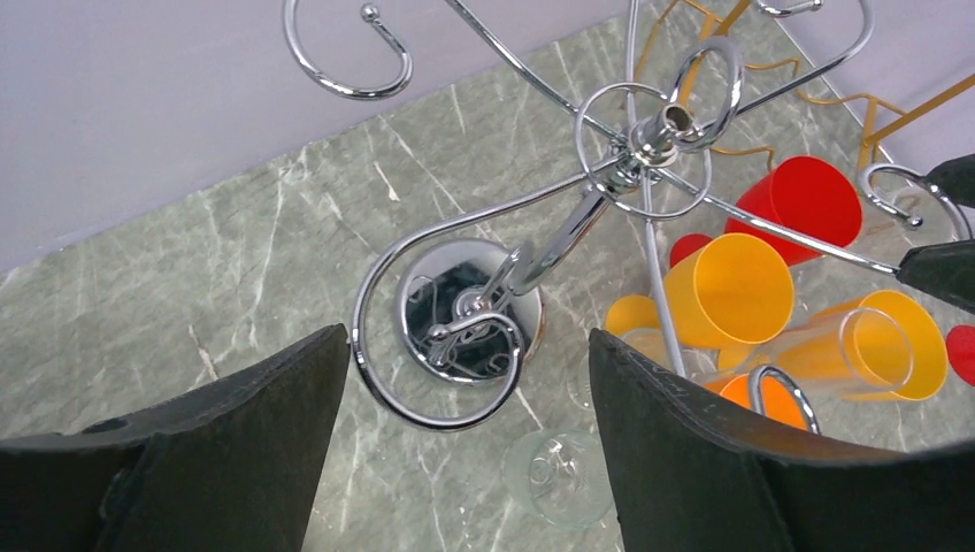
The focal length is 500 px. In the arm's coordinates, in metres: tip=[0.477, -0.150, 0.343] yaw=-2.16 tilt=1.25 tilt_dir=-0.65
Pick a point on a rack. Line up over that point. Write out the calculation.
Rack: at (468, 307)
Spot straight below the gripper: (416, 420)
Offset right in the picture ≈ 0.043 m
Offset up in the picture ≈ 0.106 m
Picture right, in the arm's axes = (cos(yaw), sin(yaw)) = (cos(-2.16), sin(-2.16)) = (-0.556, -0.831)
Picture up, in the arm's axes = (-sin(yaw), cos(yaw)) = (0.831, -0.556)
Move = offset right × picture right + offset up × picture up = 0.043 × (-0.556, -0.831) + 0.106 × (0.831, -0.556) = (0.064, -0.095) m
Goal = tip + move = (0.477, -0.150) + (0.064, -0.095) = (0.541, -0.245) m
Distance to move = √(0.064² + (-0.095)²) = 0.115 m
Lined up to begin with (within 0.02 m)? 0.115 ≥ 0.02, so no
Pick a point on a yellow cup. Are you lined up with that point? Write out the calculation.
Yellow cup: at (929, 374)
Spot straight below the gripper: (416, 420)
Offset right in the picture ≈ 0.380 m
Offset up in the picture ≈ 0.030 m
Picture right, in the arm's axes = (cos(yaw), sin(yaw)) = (cos(-2.16), sin(-2.16)) = (-0.556, -0.831)
Picture up, in the arm's axes = (-sin(yaw), cos(yaw)) = (0.831, -0.556)
Move = offset right × picture right + offset up × picture up = 0.380 × (-0.556, -0.831) + 0.030 × (0.831, -0.556) = (-0.186, -0.332) m
Goal = tip + move = (0.477, -0.150) + (-0.186, -0.332) = (0.291, -0.482) m
Distance to move = √((-0.186)² + (-0.332)²) = 0.381 m
Lined up (within 0.02 m)? 0.381 ≥ 0.02, so no
